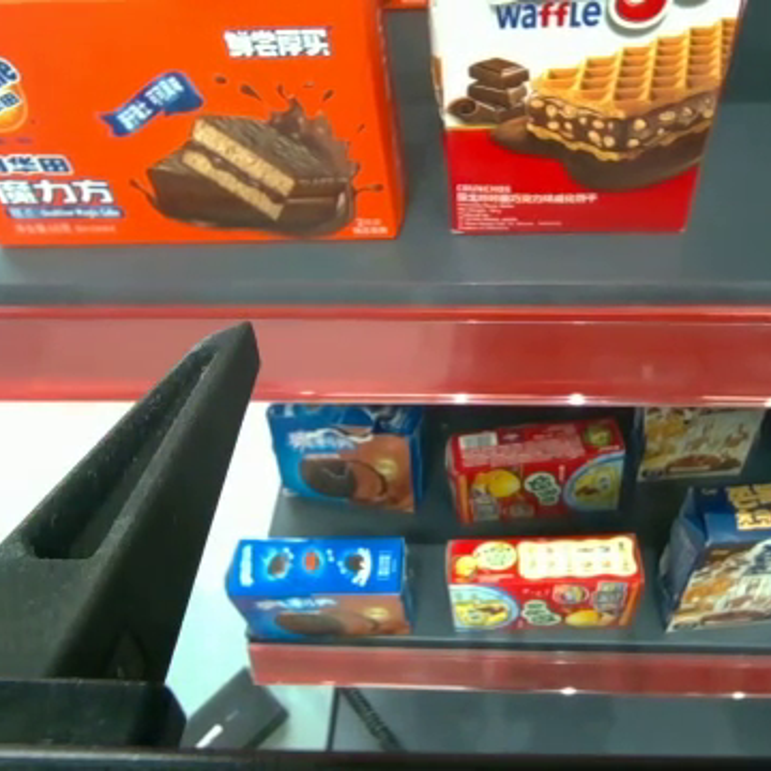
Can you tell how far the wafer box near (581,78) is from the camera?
Roughly 9.2 inches.
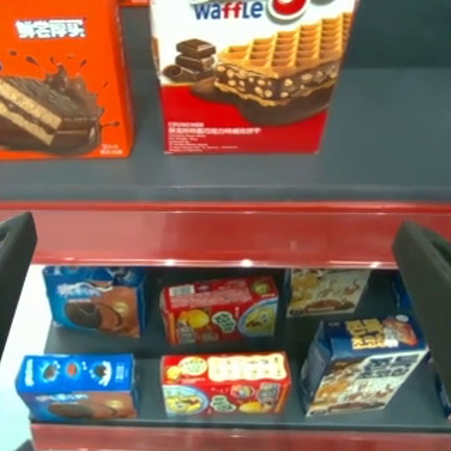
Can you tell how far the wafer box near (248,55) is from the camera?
Roughly 9.3 inches.
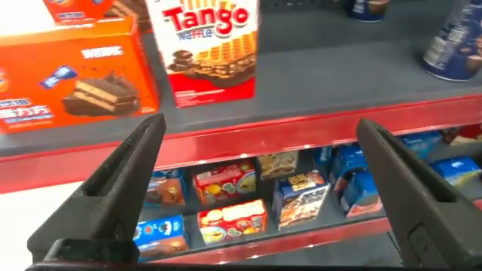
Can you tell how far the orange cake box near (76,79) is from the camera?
Roughly 9.5 inches.
